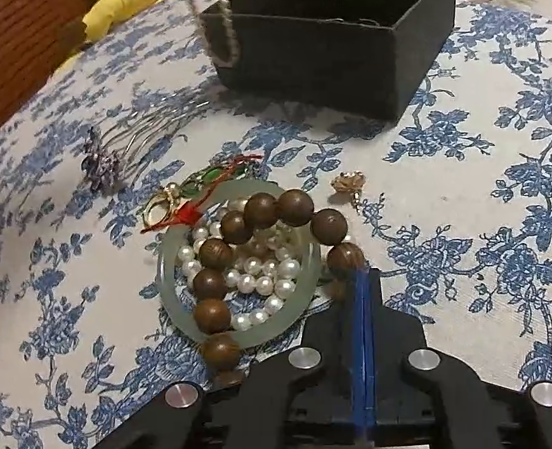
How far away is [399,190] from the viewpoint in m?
0.171

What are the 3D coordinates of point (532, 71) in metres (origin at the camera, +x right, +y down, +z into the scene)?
(0.162, -0.098, 0.199)

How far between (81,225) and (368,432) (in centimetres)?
19.8

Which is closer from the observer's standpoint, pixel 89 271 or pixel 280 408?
pixel 280 408

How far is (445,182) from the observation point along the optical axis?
16.7 centimetres

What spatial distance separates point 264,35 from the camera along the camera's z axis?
19.8 cm

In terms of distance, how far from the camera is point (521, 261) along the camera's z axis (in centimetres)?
13.4

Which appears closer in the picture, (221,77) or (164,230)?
(164,230)

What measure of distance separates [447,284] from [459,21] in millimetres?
227

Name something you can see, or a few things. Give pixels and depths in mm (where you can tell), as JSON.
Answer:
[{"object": "wooden bead bracelet", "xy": [263, 210]}, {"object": "hair comb", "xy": [136, 137], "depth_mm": 250}, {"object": "gold flower brooch", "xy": [349, 185], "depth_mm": 173}, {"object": "open black box", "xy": [339, 54], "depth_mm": 181}, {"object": "jade bangle", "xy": [171, 296]}]

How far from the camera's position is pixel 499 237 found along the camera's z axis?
0.469 ft

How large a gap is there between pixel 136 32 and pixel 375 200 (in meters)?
0.361

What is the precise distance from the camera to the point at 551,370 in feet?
0.349

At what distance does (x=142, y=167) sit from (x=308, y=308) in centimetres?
14.2

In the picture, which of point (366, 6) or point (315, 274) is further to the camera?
point (366, 6)

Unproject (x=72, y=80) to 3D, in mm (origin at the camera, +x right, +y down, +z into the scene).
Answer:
(-223, -139, 353)

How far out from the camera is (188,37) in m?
0.336

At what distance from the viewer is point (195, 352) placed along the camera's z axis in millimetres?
151
